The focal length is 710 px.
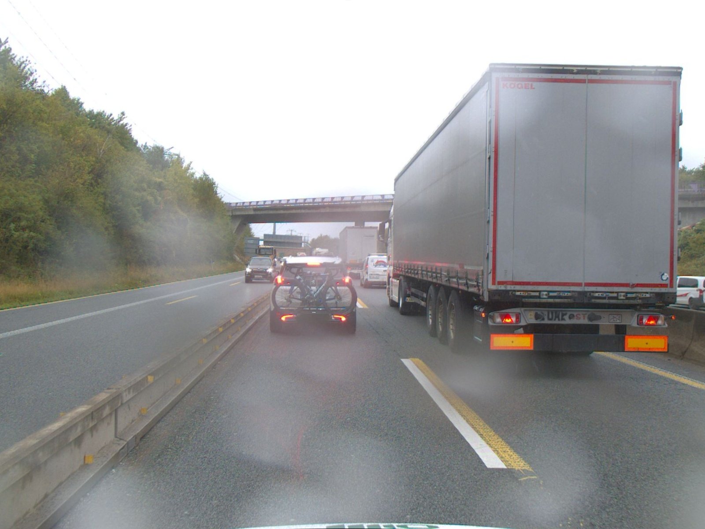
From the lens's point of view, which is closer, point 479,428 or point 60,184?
point 479,428

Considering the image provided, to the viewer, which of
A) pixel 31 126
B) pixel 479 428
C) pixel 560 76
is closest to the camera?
pixel 479 428

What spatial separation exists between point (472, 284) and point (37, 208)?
26055mm

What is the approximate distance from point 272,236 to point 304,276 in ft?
3.18

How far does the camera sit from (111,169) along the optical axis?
171 ft

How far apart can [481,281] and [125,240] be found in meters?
40.6

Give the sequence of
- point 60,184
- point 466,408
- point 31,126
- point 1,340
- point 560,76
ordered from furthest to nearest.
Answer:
point 31,126
point 60,184
point 1,340
point 560,76
point 466,408

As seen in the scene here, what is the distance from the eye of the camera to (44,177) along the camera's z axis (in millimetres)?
39936

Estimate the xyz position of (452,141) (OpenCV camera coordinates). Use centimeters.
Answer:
(129, -152, 922)

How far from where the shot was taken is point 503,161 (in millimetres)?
9099

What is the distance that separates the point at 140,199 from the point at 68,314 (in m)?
39.0

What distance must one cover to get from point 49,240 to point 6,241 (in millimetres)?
4053

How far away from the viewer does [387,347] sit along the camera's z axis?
41.2 ft

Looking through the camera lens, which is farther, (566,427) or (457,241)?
(457,241)

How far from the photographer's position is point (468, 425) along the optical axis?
667cm

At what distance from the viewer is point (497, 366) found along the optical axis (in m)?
9.28

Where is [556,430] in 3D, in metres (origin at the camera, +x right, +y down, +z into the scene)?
(1.87, 1.45, 6.55)

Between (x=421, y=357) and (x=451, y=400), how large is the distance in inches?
132

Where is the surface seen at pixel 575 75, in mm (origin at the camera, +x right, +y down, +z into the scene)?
(2861, -2303, 9130)

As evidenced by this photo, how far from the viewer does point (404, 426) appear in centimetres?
666

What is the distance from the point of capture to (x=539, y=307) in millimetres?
12886

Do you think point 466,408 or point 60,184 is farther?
point 60,184

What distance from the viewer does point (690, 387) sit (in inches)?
356
